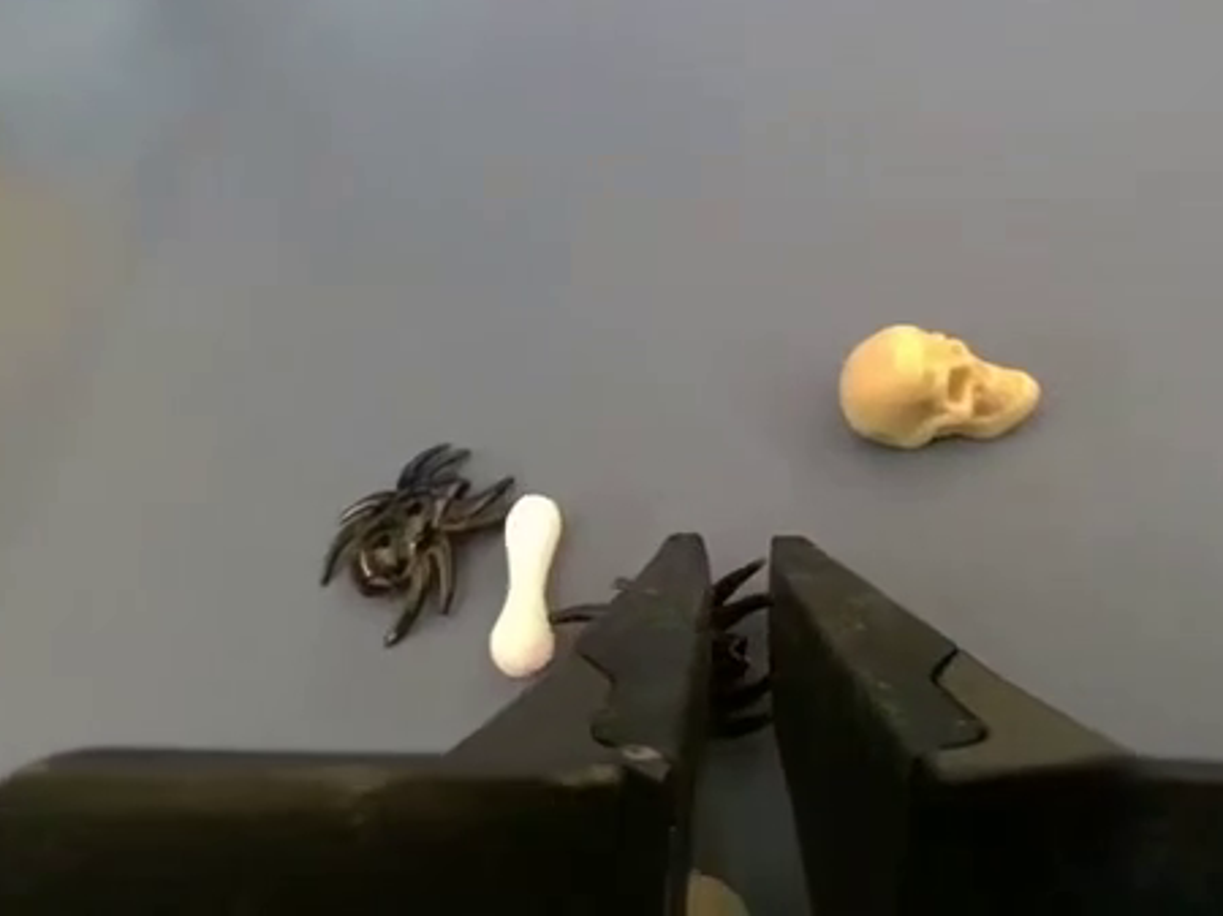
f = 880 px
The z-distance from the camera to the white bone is 0.122 m.
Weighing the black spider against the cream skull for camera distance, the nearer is the cream skull.
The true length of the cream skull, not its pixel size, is 0.025 m.
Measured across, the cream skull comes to 0.014 m.
